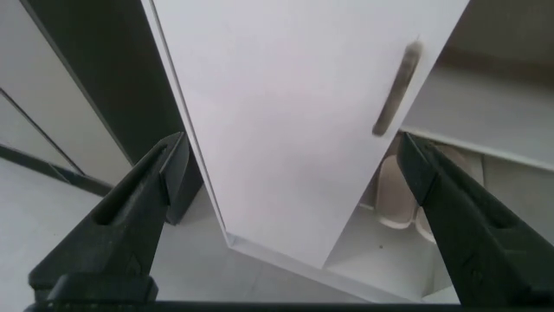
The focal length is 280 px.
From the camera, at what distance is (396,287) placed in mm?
637

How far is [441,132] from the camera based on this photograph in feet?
1.238

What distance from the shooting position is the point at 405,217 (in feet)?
1.687

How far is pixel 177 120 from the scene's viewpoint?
0.772 m

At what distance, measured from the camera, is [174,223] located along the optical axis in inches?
34.59

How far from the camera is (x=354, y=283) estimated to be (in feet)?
2.277

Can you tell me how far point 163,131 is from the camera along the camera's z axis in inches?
29.08

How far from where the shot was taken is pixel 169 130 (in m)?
0.759

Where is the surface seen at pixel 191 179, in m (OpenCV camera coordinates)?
(-0.269, 0.079, 0.898)

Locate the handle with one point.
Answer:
(396, 91)
